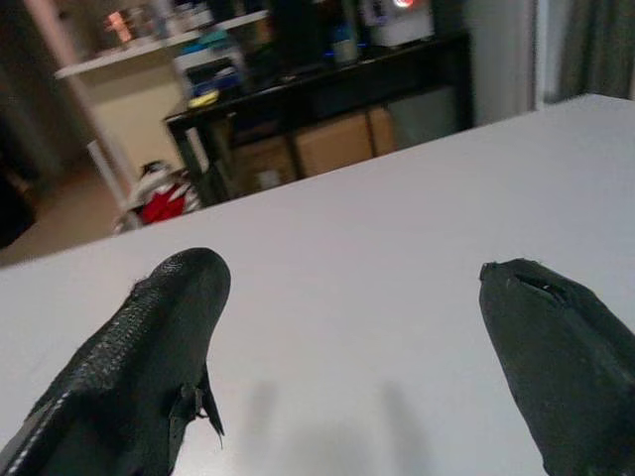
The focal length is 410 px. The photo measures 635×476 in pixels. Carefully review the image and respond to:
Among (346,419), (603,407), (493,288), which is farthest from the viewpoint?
(346,419)

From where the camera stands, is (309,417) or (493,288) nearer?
(493,288)

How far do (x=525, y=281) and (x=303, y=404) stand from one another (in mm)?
210

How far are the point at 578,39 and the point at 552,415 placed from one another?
1.295 meters

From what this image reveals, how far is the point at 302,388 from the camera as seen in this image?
0.271 m

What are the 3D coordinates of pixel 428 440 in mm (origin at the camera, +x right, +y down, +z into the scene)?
(59, 112, 223)

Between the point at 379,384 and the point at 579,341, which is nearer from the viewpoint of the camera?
the point at 579,341

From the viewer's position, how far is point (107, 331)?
0.212 ft

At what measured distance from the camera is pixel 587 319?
0.069 meters

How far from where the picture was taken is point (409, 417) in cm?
23.6

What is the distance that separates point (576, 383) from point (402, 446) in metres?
0.180

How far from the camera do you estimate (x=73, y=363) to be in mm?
60

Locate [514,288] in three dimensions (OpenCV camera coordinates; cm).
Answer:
(4.1, 1.1, 8.6)

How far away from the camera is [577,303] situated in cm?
7.2

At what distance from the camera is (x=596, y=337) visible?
0.217ft

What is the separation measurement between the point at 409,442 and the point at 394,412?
21 millimetres

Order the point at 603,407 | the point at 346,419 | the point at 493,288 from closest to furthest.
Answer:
the point at 603,407
the point at 493,288
the point at 346,419

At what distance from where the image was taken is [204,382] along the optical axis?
0.093 meters

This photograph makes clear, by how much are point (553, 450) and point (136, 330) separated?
0.078m

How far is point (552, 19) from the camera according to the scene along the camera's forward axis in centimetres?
119.8

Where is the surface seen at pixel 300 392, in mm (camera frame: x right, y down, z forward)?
(-14, 102, 268)

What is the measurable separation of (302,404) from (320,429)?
0.023 m

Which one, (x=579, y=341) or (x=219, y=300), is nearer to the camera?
(x=579, y=341)
